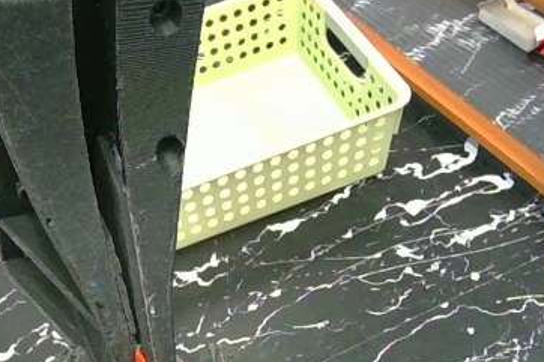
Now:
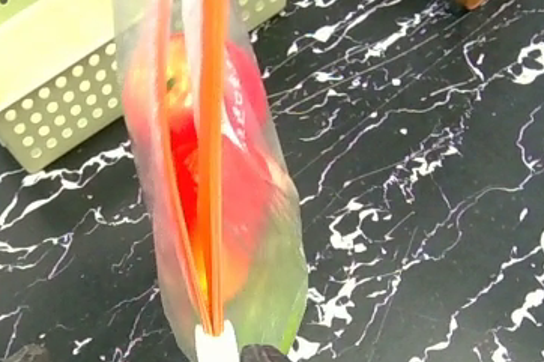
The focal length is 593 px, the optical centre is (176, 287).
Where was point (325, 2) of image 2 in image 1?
[423, 174]
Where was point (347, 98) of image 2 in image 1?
[422, 280]
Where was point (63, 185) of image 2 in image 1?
hidden
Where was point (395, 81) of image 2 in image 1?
[475, 275]
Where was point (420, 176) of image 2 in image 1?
out of view
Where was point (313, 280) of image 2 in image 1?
out of view
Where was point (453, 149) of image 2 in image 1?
out of view
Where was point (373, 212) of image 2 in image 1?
out of view
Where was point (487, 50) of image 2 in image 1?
out of view
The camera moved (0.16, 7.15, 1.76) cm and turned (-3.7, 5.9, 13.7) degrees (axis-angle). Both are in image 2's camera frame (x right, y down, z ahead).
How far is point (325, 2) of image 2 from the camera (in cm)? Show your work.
Same point in image 1: (423, 174)
Lens distortion: small
Corrected for the turn = (423, 174) rotated by (3.7, -5.9, -13.7) degrees = (321, 91)
Shift in y = 91 - 2 = 89 px
Pixels from centre = 91 - 287 = -196 px
Depth = (focal length × move down - pixels from centre × move ahead) / shift = (593 × 7.15 - (-196) × 1.76) / 89 = (4239.95 - (-344.96)) / 89 = 4584.91 / 89 = 51.5 cm
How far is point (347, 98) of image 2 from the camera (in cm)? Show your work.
Same point in image 1: (422, 280)
Lens distortion: small
Corrected for the turn = (422, 280) rotated by (3.7, -5.9, -13.7) degrees = (342, 194)
Shift in y = 194 - 98 = 96 px
Pixels from centre = 194 - 287 = -93 px
Depth = (focal length × move down - pixels from centre × move ahead) / shift = (593 × 7.15 - (-93) × 1.76) / 96 = (4239.95 - (-163.68)) / 96 = 4403.63 / 96 = 45.9 cm
